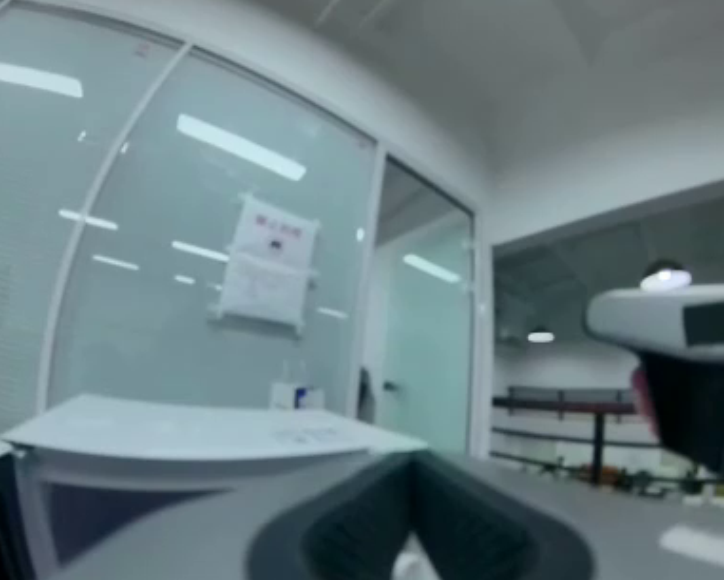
[request] Report the depth value at the spot at 586,187. In metres, please.
[reply] Maybe 1.48 metres.
[request] Tell me the distance from the viewpoint to the spot at 533,213. In metres, please.
[reply] The depth is 1.80 metres.
[request] Along the optical axis, what's the offset from the spot at 158,371 to the spot at 588,73, in metres?
[reply] 0.73 metres more distance.
[request] Which one is deeper in the image, the spot at 278,154 or the spot at 382,107?
[reply] The spot at 382,107 is the more distant one.
[request] Depth to the spot at 398,59, please. In metres, please.
[reply] Somewhere near 1.84 metres.
